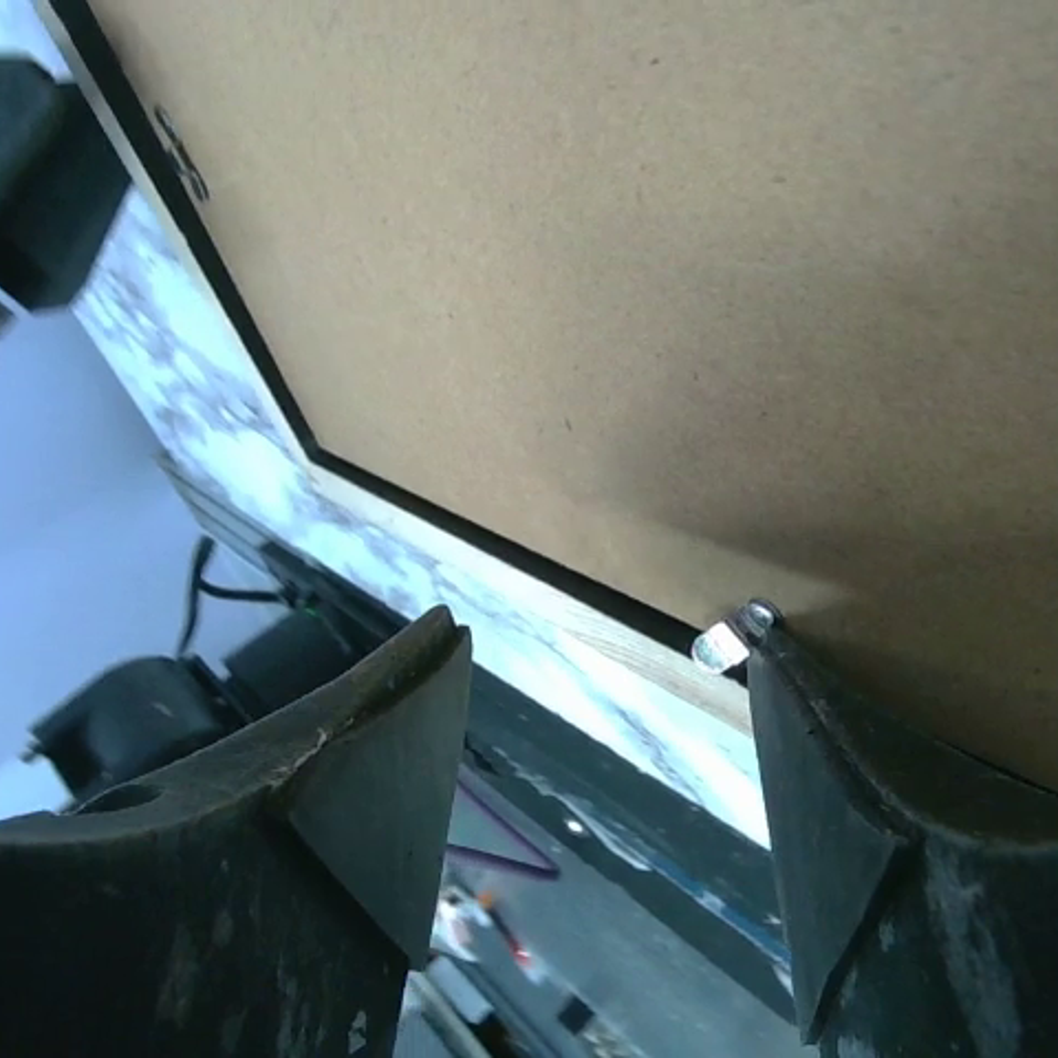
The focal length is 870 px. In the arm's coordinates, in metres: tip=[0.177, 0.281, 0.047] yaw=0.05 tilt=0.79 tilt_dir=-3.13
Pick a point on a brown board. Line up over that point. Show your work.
Brown board: at (909, 325)
Spot straight below the gripper: (695, 575)
Offset right in the picture ~ 0.028 m
Offset up in the picture ~ 0.067 m
Picture right, in the arm's axes = (cos(yaw), sin(yaw)) = (cos(0.05), sin(0.05)) = (0.999, 0.050)
Picture up, in the arm's axes = (-sin(yaw), cos(yaw)) = (-0.050, 0.999)
Move = offset right * picture right + offset up * picture up = 0.028 * (0.999, 0.050) + 0.067 * (-0.050, 0.999) = (0.025, 0.068) m
Target = tip + move = (0.177, 0.281) + (0.025, 0.068) = (0.202, 0.349) m
Distance to move = sqrt(0.025**2 + 0.068**2) = 0.072 m
Lined up before the move (within 0.02 m)? 0.072 >= 0.02, so no
